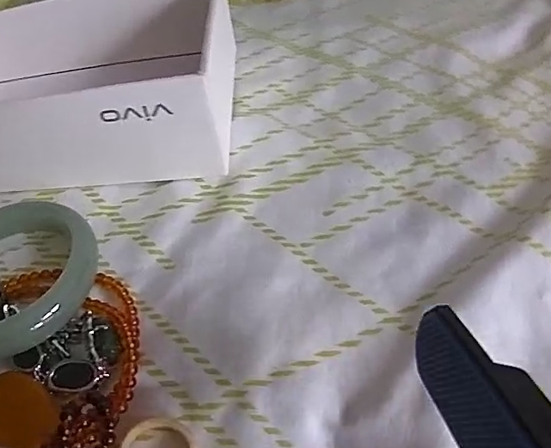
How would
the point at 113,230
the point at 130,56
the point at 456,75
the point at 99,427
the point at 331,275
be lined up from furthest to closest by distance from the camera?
the point at 130,56, the point at 456,75, the point at 113,230, the point at 331,275, the point at 99,427

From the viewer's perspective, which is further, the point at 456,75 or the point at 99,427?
the point at 456,75

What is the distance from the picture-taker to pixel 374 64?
0.246 m

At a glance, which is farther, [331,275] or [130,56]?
[130,56]

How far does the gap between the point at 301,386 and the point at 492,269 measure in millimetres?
69

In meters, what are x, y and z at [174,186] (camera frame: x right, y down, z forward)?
(-0.039, -0.015, 0.203)

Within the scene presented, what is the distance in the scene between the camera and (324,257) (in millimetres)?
175

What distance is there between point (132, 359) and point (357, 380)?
0.064 m

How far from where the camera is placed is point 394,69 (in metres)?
0.242

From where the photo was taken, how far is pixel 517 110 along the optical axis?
21.2 cm

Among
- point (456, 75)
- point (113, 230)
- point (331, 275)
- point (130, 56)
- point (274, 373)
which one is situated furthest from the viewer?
point (130, 56)

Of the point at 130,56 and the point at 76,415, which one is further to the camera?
the point at 130,56

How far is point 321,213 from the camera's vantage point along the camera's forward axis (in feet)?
0.617

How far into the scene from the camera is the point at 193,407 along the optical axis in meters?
0.142

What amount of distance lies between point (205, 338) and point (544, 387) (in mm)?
102

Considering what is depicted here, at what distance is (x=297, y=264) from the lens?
17.4 centimetres

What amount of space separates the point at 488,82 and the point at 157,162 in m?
0.154

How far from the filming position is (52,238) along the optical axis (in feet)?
0.617

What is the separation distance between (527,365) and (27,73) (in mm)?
276

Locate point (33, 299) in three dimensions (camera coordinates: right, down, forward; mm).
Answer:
(-82, 28, 167)

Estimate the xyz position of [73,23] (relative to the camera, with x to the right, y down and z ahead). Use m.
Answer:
(-0.103, -0.103, 0.244)

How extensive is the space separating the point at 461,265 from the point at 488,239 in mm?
15

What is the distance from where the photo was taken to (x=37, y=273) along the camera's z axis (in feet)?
0.578
